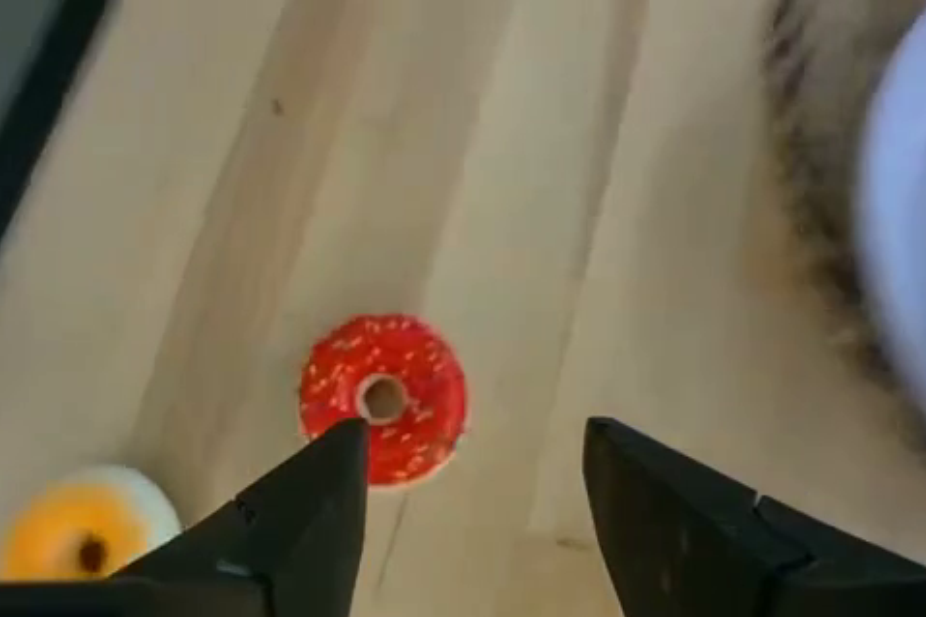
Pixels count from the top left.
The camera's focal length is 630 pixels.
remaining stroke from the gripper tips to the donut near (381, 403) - 0.061 metres
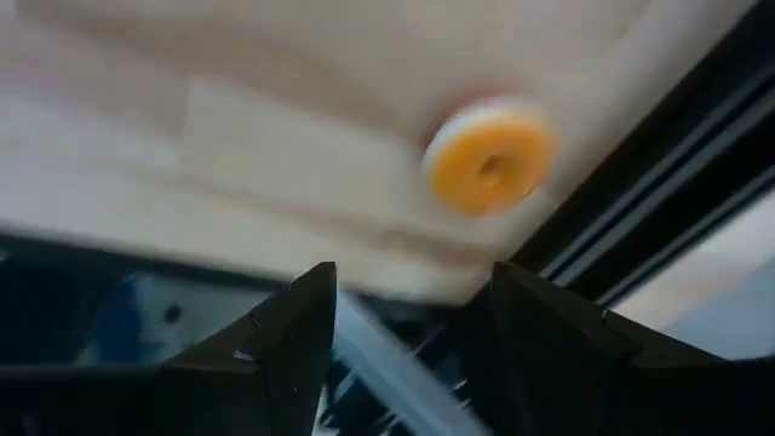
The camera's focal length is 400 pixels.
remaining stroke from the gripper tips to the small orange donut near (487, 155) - 0.065 metres
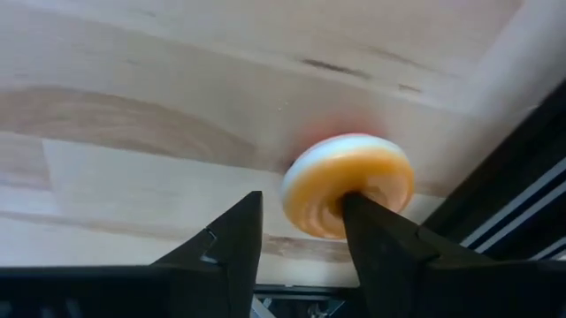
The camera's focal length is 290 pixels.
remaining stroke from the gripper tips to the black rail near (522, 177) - 0.020 metres
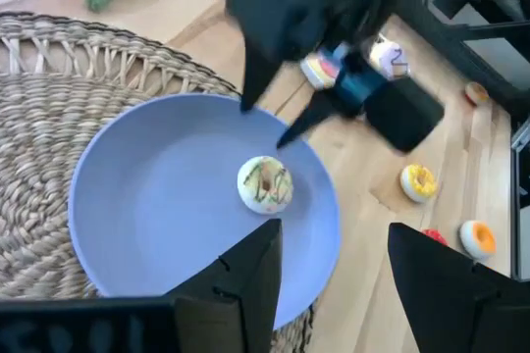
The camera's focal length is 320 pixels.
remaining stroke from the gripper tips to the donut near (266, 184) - 0.154 metres
